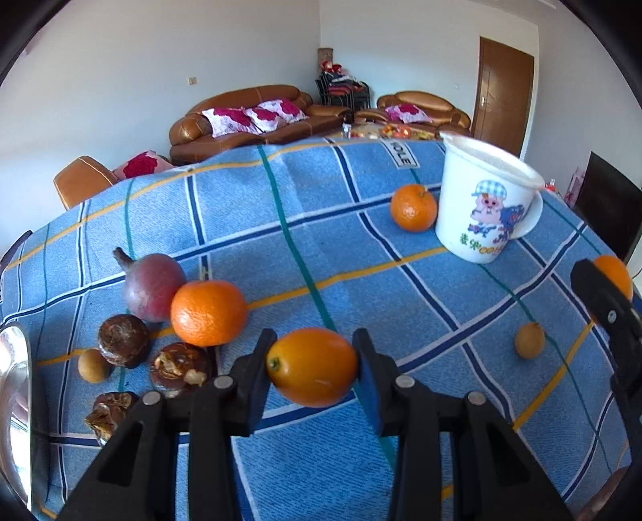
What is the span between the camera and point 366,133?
5.299 ft

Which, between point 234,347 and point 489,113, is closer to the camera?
point 234,347

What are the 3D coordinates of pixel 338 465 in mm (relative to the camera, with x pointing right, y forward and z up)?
(12, 94, -95)

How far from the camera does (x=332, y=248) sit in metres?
0.210

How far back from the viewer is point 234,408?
0.219ft

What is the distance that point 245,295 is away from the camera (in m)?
0.176

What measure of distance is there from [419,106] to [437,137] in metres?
0.810

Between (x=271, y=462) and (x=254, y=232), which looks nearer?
(x=271, y=462)

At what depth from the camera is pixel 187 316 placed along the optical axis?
0.399 feet

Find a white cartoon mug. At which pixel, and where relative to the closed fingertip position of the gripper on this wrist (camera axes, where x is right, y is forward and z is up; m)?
[488, 209], offset (0.136, 0.022, 0.086)

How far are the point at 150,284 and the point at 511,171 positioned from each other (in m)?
0.291

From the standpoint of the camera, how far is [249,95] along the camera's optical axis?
218.1cm

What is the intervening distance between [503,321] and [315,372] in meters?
0.158

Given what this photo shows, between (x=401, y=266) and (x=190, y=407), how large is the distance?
0.177 m

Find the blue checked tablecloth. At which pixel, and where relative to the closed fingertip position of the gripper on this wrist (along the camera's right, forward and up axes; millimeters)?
(361, 257), offset (40, 71, 49)

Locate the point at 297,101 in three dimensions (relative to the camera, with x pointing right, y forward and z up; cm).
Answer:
(-22.6, 267.8, 230.6)

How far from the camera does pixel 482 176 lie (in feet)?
0.456

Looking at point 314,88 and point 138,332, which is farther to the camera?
point 314,88

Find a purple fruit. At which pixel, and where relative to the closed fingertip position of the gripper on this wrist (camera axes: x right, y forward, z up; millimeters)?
[155, 287], offset (-103, 4, 26)

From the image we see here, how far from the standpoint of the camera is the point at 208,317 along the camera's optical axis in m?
0.123

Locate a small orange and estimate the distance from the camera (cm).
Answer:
(312, 367), 8.7 cm

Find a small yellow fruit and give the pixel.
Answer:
(93, 366)
